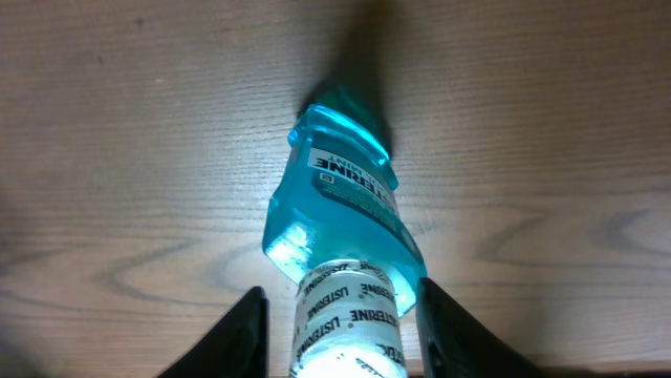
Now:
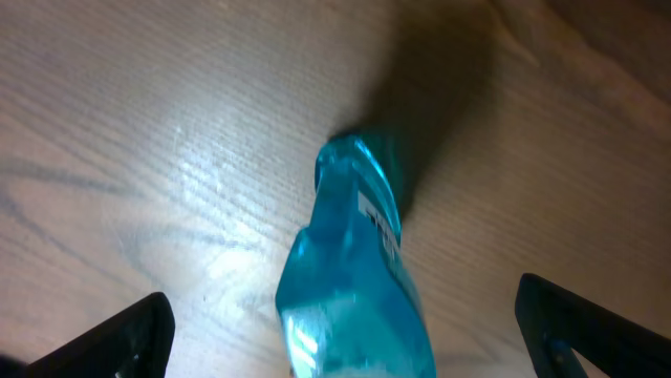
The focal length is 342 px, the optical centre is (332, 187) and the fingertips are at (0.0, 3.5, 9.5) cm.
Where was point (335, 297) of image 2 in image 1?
[292, 223]
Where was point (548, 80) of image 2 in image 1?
out of view
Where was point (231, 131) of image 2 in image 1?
[224, 161]
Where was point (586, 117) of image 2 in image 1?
out of view
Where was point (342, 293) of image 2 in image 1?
[294, 219]
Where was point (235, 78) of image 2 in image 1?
[201, 123]
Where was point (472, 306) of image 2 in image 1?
[493, 182]
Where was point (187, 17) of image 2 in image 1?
[143, 104]
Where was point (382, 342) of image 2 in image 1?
[335, 241]
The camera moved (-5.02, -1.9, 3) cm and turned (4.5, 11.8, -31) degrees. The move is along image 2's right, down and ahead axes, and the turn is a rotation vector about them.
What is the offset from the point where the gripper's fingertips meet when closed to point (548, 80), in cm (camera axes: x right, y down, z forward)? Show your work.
In image 1: out of view, so can't triangulate
Depth ≈ 18.2 cm
Right of the camera ≈ 11.7 cm
Down from the camera ≈ -5.8 cm
From the fingertips = (right, down, depth) - fingertips = (11.7, -5.8, 18.2) - (0.0, 3.5, 9.5) = (11.7, -9.3, 8.7) cm
Would the fingertips close on that exact spot? no
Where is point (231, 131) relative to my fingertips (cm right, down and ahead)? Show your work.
In image 1: (224, 161)
Lens distortion: small
Without the rotation = (224, 161) rotated by (-4.5, -11.8, 31) degrees = (170, 110)
Disparity in x = 170 - 231 = -61 px
Pixels from centre = 170 - 332 = -162 px
Depth = (focal length * move right - pixels from centre * move ahead) / disparity = (342 * (-5.02) - (-162) * 3) / (-61) = (-1716.84 - (-486)) / (-61) = -1230.84 / (-61) = 20.2 cm
Right of the camera = (x - centre x) * depth / focal length = (231 - 332) * 20.2 / 342 = -6.0 cm
Down from the camera = (y - centre y) * depth / focal length = (131 - 187) * 20.2 / 342 = -3.3 cm
From the fingertips = (right, down, depth) - fingertips = (-6.0, -3.3, 20.2) - (0.0, 3.5, 9.5) = (-6.0, -6.8, 10.7) cm
Would the fingertips close on that exact spot? no
